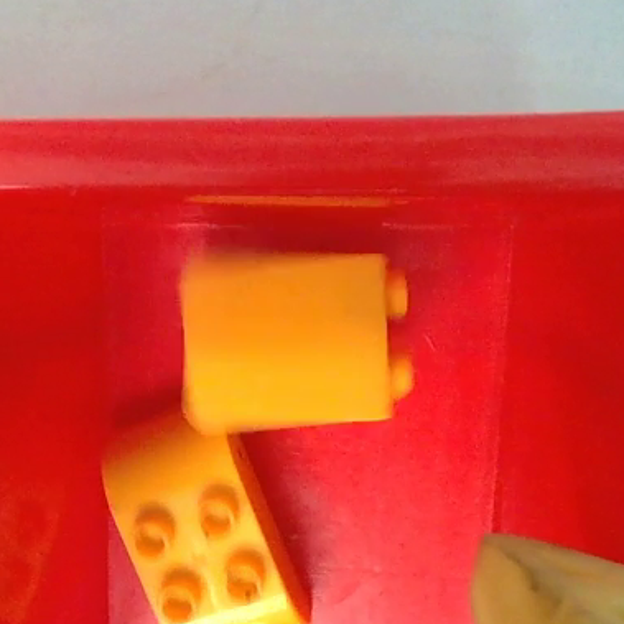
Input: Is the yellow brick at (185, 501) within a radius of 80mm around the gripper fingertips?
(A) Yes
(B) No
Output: A
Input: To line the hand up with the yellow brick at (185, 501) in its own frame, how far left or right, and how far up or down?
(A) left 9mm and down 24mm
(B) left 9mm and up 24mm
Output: A
